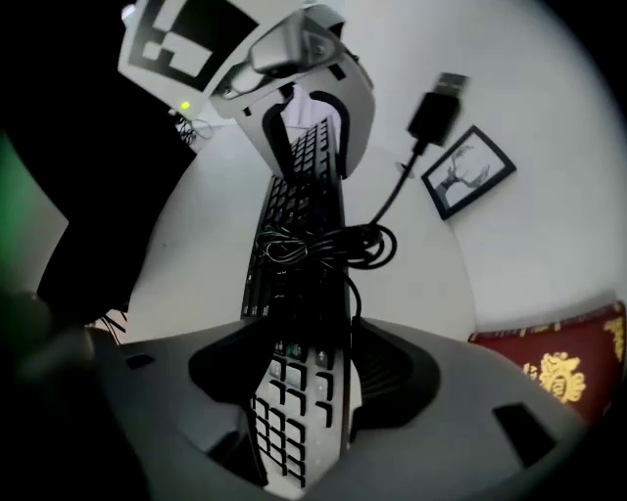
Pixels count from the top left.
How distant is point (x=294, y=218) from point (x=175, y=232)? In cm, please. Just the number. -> 18.6
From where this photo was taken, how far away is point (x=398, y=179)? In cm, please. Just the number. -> 31.0
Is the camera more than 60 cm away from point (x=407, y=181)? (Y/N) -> N.
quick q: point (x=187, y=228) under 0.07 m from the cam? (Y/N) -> N.
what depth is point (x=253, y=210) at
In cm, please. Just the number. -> 20.2
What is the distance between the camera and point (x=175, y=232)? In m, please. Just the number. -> 0.166
